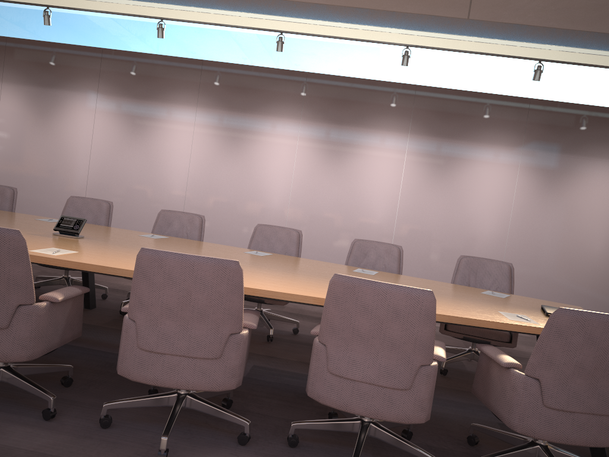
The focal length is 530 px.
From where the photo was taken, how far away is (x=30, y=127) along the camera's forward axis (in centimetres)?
807

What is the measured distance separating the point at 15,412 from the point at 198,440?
93 cm

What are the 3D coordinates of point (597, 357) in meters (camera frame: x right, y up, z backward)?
(1.32, -0.58, -2.37)

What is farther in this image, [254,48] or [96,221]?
[254,48]

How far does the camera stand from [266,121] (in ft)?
25.1

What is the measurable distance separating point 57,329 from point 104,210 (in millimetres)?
2746

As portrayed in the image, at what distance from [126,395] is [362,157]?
5.25m

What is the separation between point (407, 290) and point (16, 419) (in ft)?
6.53

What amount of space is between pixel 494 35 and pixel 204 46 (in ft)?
18.6

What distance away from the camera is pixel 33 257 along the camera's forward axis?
288 cm

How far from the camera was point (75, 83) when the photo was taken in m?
7.97

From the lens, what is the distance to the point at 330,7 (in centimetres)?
345

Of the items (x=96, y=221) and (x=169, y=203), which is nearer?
(x=96, y=221)

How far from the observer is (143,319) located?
2.42 m

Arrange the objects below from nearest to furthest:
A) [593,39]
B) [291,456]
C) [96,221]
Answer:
[291,456] → [593,39] → [96,221]

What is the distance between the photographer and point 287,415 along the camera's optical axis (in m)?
3.08

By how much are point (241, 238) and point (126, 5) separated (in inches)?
177

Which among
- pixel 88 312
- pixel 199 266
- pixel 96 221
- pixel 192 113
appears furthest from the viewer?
pixel 192 113

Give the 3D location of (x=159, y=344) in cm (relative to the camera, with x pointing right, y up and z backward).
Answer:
(-66, -53, -240)

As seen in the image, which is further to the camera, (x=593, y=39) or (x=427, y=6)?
(x=427, y=6)

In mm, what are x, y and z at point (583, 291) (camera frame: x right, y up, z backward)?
(3846, -872, -7265)

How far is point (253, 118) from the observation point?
302 inches

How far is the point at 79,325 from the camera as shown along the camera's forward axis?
2892 mm
